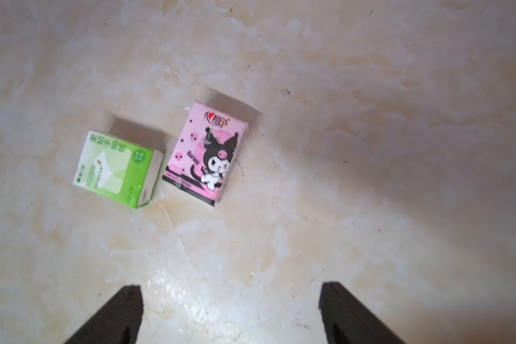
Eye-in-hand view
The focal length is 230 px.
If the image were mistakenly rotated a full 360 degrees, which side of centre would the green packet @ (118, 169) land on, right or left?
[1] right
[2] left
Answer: 2
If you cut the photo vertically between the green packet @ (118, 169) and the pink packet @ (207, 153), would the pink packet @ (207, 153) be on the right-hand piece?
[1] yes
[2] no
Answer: 1
